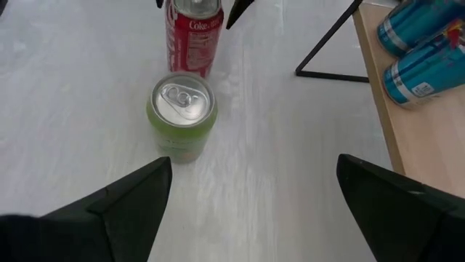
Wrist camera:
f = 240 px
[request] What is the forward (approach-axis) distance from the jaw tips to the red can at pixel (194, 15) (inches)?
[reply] 7.1 inches.
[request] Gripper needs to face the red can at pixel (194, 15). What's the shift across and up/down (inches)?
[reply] 2.0 inches to the left, 3.3 inches up.
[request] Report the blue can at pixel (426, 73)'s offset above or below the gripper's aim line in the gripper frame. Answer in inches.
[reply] 1.3 inches up.
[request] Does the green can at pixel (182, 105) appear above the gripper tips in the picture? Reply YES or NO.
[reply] YES.
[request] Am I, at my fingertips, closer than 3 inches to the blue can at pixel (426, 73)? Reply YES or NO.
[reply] NO.
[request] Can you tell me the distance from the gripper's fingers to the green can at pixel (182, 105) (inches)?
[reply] 4.9 inches.
